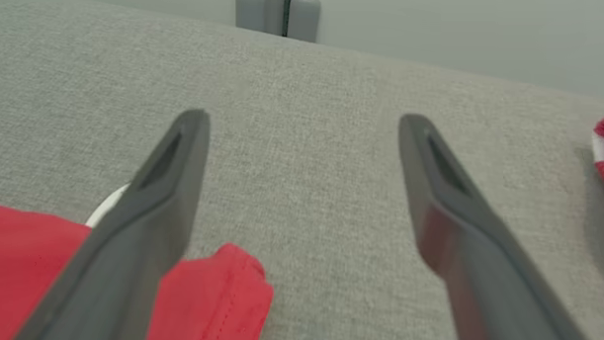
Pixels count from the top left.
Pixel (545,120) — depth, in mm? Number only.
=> 290
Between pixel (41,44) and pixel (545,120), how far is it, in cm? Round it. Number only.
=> 31
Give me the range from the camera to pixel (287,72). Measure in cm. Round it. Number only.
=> 30
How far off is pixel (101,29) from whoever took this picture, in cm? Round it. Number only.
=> 32
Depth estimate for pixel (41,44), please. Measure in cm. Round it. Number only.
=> 29
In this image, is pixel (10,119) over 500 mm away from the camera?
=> no
